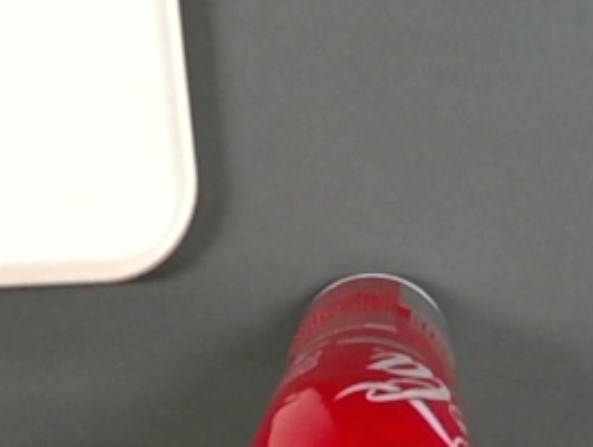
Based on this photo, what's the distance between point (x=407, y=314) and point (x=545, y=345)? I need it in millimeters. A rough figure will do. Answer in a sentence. The segment joining point (x=407, y=314) and point (x=545, y=345) has a length of 71mm.
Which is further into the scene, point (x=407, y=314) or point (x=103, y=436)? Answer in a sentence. Of point (x=407, y=314) and point (x=103, y=436), the more distant from the viewpoint is point (x=103, y=436).
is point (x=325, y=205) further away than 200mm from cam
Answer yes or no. Yes
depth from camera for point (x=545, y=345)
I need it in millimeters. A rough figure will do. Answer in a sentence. The picture puts point (x=545, y=345) at a depth of 290mm.
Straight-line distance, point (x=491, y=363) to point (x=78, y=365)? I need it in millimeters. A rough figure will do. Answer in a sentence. Between point (x=491, y=363) and point (x=78, y=365), the distance is 146mm.
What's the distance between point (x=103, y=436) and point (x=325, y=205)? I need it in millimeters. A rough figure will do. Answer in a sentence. Point (x=325, y=205) lies at a distance from point (x=103, y=436) of about 117mm.
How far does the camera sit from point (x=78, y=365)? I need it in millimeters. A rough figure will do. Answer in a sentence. Point (x=78, y=365) lies at roughly 310mm from the camera.
